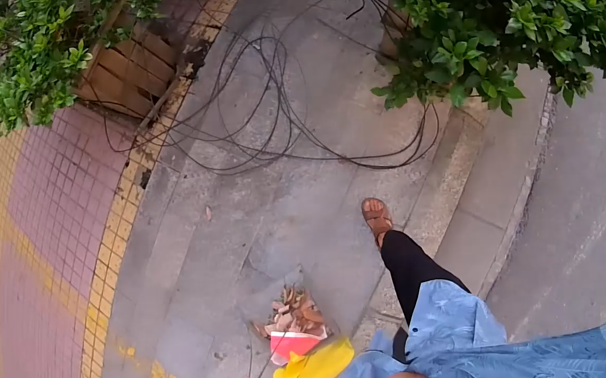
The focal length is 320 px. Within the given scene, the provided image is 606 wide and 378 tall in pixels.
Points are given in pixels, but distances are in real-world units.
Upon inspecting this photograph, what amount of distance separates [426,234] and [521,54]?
959 mm

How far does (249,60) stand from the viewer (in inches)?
62.29

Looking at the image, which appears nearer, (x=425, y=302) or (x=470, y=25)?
(x=470, y=25)

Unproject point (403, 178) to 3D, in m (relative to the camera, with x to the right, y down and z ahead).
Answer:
(0.449, -0.047, 1.396)

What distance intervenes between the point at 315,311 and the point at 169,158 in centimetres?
107.4

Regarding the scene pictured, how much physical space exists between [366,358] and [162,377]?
1.665 m

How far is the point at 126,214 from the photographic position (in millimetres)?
1644

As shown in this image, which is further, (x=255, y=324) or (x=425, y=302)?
(x=255, y=324)

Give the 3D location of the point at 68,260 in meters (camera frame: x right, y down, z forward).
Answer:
(-1.657, 0.481, 1.777)

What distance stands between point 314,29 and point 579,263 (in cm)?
193.0

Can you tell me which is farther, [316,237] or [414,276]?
[316,237]

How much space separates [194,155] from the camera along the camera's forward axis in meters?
1.578

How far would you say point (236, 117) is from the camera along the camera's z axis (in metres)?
1.537

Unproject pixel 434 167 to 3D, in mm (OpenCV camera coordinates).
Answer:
(597, -101, 1383)

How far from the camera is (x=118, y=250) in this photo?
5.373 ft

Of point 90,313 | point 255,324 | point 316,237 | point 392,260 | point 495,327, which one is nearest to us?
point 495,327

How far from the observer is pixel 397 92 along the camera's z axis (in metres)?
0.831

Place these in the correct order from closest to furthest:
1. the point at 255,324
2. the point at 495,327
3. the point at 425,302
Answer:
the point at 495,327 < the point at 425,302 < the point at 255,324

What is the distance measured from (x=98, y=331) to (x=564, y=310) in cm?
286.4

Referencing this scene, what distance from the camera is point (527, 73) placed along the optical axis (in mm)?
1376

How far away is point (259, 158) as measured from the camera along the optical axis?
1.529 meters

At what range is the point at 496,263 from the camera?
1.371 metres

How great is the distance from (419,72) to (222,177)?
105.7cm
